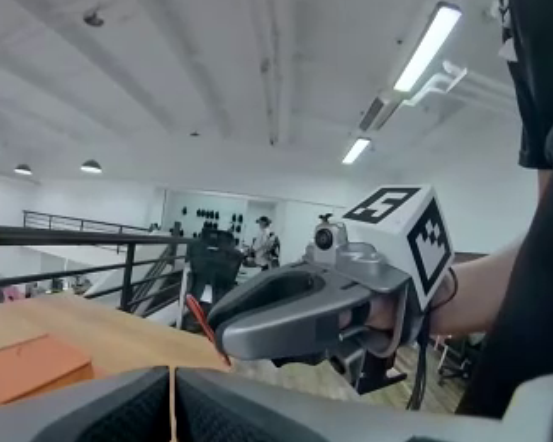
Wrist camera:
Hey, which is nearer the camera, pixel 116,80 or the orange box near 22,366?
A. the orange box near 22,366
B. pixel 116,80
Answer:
A
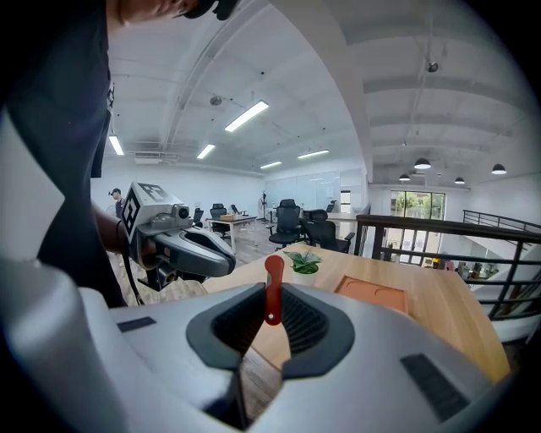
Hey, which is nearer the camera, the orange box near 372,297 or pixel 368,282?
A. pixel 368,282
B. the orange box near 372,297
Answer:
B
